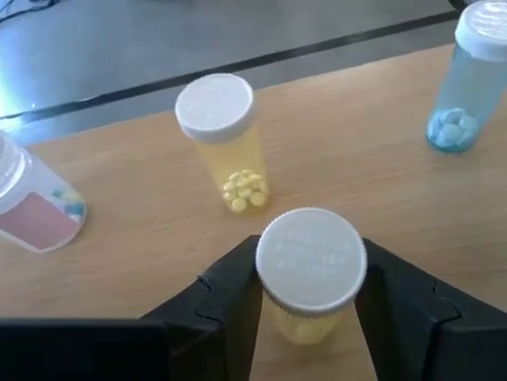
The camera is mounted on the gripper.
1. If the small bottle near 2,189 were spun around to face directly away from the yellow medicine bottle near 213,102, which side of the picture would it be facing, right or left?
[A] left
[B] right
A
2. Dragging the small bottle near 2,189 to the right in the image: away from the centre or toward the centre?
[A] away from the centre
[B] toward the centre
B
